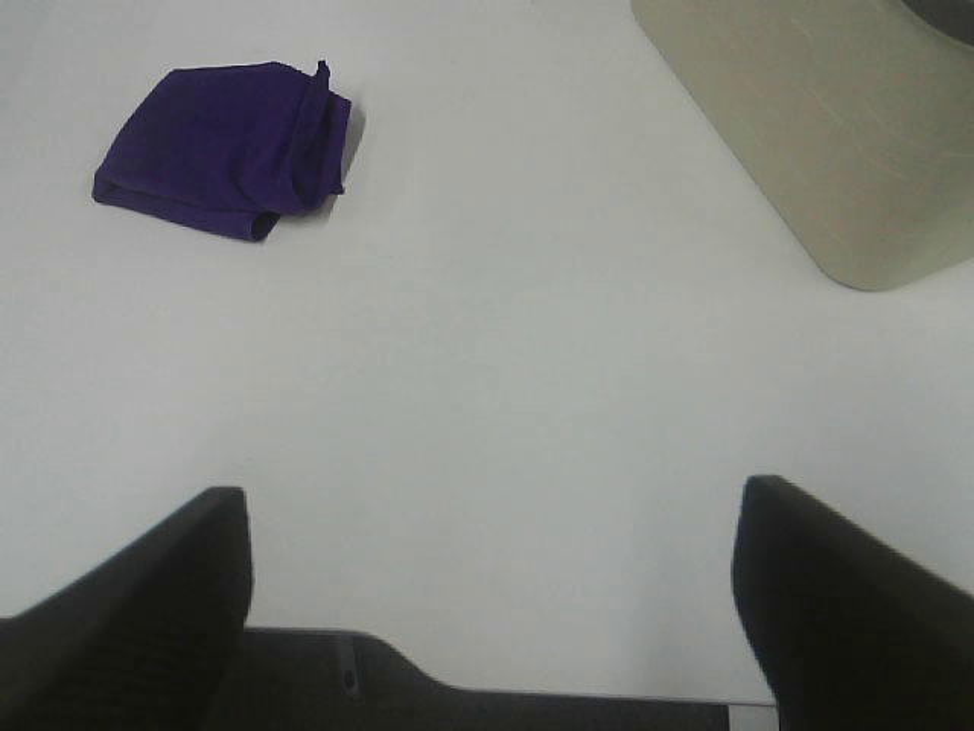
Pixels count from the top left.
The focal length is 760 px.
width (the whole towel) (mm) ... 183
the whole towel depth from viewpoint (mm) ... 555
